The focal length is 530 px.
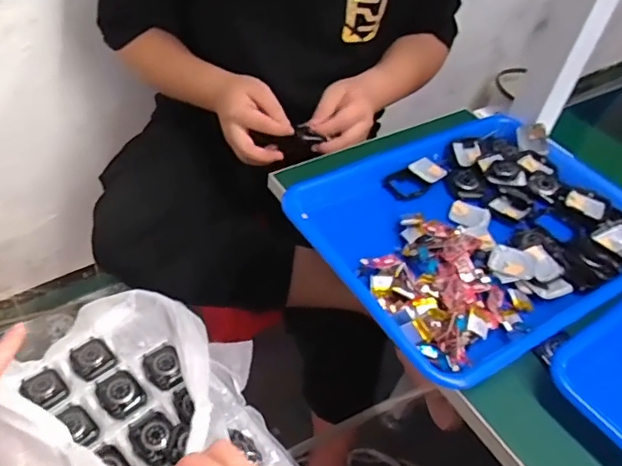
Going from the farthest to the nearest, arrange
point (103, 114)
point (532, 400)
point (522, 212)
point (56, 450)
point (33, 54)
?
point (103, 114) → point (33, 54) → point (522, 212) → point (532, 400) → point (56, 450)

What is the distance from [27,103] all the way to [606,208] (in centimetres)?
88.2

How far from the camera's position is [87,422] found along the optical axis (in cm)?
45.0

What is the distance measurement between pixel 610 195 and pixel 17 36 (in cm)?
87.0

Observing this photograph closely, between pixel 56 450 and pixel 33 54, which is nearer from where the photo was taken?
pixel 56 450

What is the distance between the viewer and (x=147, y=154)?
2.613 feet

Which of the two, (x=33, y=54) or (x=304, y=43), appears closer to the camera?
(x=304, y=43)

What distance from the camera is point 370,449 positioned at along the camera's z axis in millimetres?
1078

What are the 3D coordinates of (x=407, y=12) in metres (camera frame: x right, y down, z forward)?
(0.135, -0.314, 0.787)

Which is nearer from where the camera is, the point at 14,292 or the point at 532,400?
the point at 532,400

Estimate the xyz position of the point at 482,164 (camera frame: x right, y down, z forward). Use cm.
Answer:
(18.6, -7.5, 60.4)

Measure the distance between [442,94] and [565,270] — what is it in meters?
1.320

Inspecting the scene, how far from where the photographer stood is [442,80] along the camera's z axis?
5.689ft

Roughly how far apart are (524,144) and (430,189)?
5.46 inches

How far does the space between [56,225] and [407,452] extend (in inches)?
34.07

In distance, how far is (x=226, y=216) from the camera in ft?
2.722

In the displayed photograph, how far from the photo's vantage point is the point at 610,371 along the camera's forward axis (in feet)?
1.903

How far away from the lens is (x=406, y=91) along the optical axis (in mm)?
768

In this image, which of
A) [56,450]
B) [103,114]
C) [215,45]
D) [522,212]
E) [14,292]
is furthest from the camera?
[14,292]

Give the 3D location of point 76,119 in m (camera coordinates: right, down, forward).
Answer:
(-0.442, -0.212, 0.975)

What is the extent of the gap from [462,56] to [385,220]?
1274mm

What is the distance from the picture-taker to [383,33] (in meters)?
0.795

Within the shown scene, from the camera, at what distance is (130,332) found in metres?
0.526
